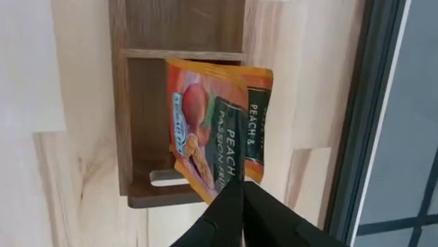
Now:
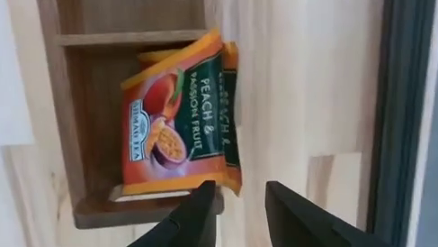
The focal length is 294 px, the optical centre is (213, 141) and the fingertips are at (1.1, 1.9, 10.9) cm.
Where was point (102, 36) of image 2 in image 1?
[159, 52]
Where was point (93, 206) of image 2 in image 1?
[142, 190]
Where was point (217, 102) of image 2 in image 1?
[259, 122]
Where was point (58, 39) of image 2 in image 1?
[123, 52]
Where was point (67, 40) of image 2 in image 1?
[130, 53]
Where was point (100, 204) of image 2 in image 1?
[146, 188]
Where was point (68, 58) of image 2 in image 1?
[127, 66]
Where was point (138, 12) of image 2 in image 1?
[173, 23]
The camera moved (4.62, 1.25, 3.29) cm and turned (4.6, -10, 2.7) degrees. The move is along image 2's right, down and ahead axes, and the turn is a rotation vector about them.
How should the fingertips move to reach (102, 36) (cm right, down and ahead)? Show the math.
Same point in image 1: (159, 52)
Lens distortion: small
With the camera's turn undone = (159, 52) rotated by (-4.6, 10, -2.7) degrees = (208, 80)
Parallax in x = 208 - 102 = 106 px
Pixels from centre = 208 - 213 = -5 px
Depth = (focal length * move right - pixels from centre * move ahead) / parallax = (294 * 4.62 - (-5) * 3.29) / 106 = (1358.28 - (-16.45)) / 106 = 1374.73 / 106 = 13.0 cm
Right of the camera = (x - centre x) * depth / focal length = (102 - 213) * 13.0 / 294 = -4.9 cm
Down from the camera = (y - centre y) * depth / focal length = (36 - 141) * 13.0 / 294 = -4.6 cm
Offset = (right, down, depth) - fingertips = (-4.9, -4.6, 13.0) - (1.1, 1.9, 10.9) = (-6.0, -6.5, 2.1) cm
Would the fingertips close on that exact spot? no
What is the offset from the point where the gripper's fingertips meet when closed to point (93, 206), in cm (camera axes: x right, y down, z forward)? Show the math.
Same point in image 1: (142, 190)
Lens distortion: small
With the camera's turn undone = (142, 190) rotated by (-4.6, 10, -2.7) degrees = (197, 215)
Parallax in x = 197 - 93 = 104 px
Pixels from centre = 197 - 213 = -16 px
Depth = (focal length * move right - pixels from centre * move ahead) / parallax = (294 * 4.62 - (-16) * 3.29) / 104 = (1358.28 - (-52.64)) / 104 = 1410.92 / 104 = 13.6 cm
Right of the camera = (x - centre x) * depth / focal length = (93 - 213) * 13.6 / 294 = -5.6 cm
Down from the camera = (y - centre y) * depth / focal length = (206 - 141) * 13.6 / 294 = 3.0 cm
Offset = (right, down, depth) - fingertips = (-5.6, 3.0, 13.6) - (1.1, 1.9, 10.9) = (-6.7, 1.1, 2.7) cm
Would the fingertips close on that exact spot? no
